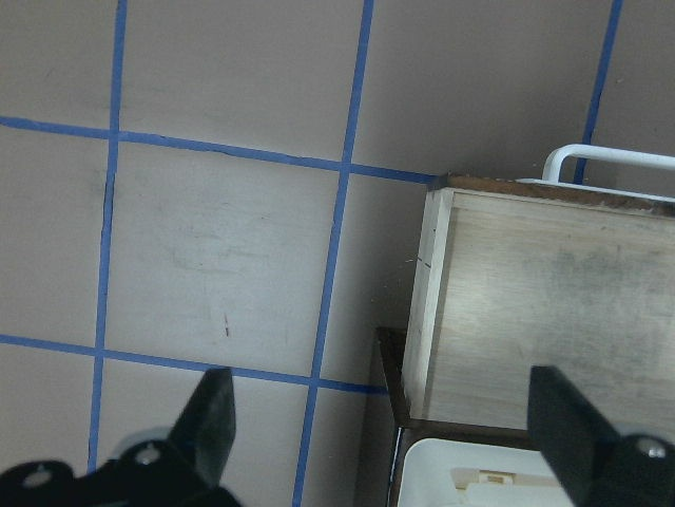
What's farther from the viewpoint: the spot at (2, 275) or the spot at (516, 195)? The spot at (2, 275)
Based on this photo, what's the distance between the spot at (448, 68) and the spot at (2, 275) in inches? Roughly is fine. 20in
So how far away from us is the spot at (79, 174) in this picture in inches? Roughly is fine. 20in
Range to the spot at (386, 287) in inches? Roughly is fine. 21in
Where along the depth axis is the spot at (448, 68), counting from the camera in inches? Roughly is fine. 19in
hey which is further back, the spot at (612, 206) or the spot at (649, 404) The spot at (649, 404)
